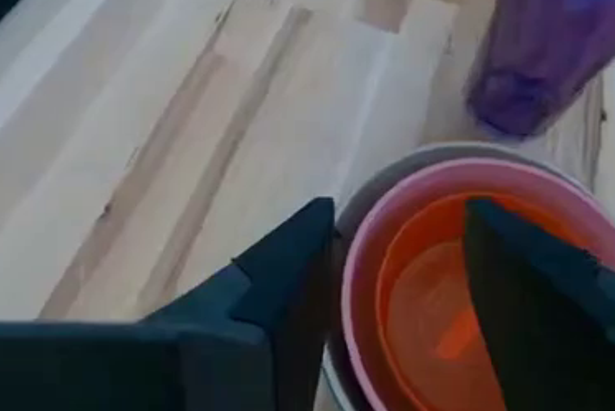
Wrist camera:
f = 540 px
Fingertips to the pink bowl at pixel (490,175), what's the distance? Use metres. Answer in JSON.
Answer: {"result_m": 0.183}
